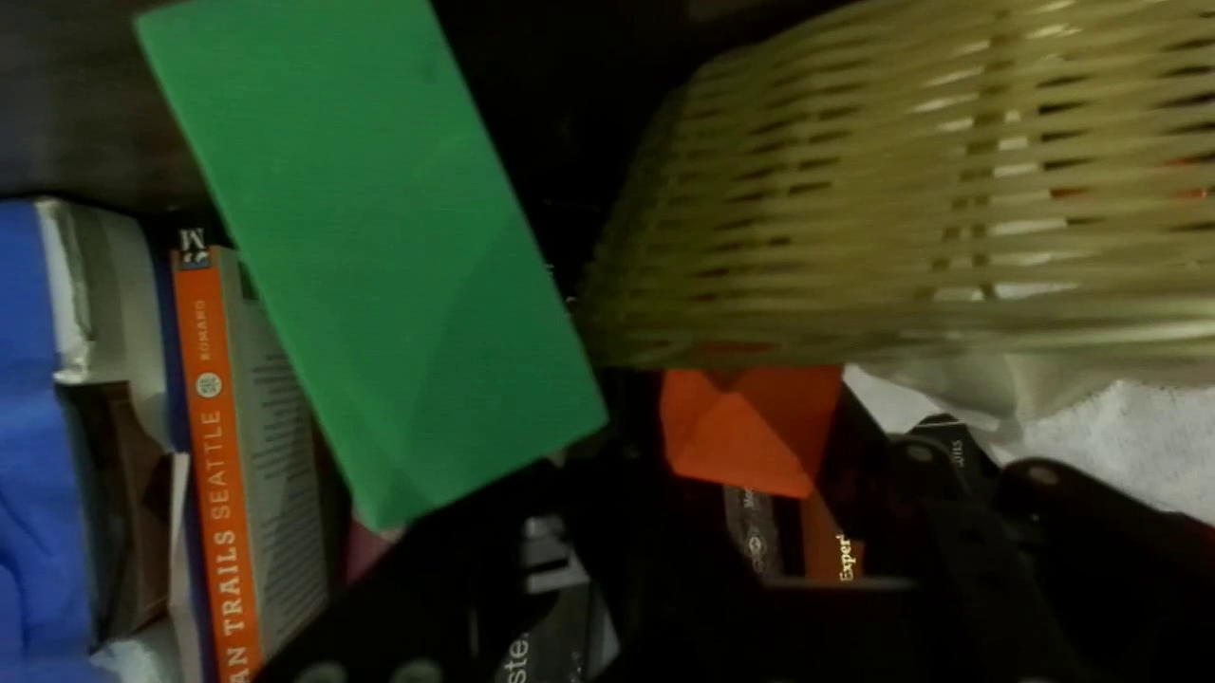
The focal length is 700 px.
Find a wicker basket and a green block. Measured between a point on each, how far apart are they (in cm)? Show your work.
Wicker basket: at (922, 176), depth ≈ 10.6 cm
Green block: at (314, 86), depth ≈ 8.9 cm
Gap across the image ≈ 8.6 cm
Depth gap = 10.6 − 8.9 = 1.7 cm
Distance = √(gap across the image² + depth gap²) = √(8.6² + 1.7²) = 8.8 cm
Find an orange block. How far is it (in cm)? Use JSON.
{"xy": [744, 418], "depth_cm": 14.6}
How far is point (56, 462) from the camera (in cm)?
18.3
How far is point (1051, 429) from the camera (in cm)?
14.6
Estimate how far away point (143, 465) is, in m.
0.201
